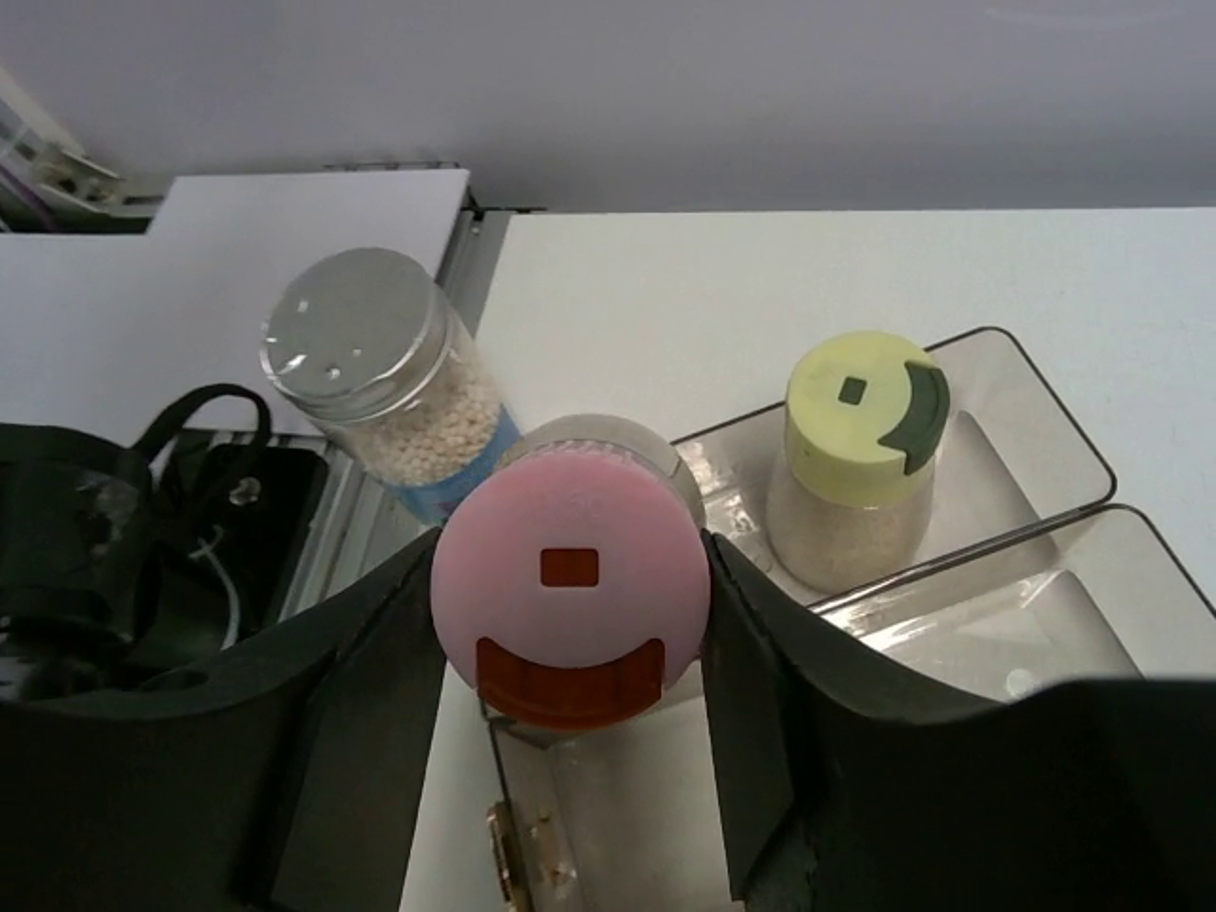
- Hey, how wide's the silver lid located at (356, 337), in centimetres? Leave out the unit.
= 5.5
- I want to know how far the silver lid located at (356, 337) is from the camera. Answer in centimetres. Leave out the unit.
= 22.1
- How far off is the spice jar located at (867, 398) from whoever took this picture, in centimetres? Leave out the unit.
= 22.0
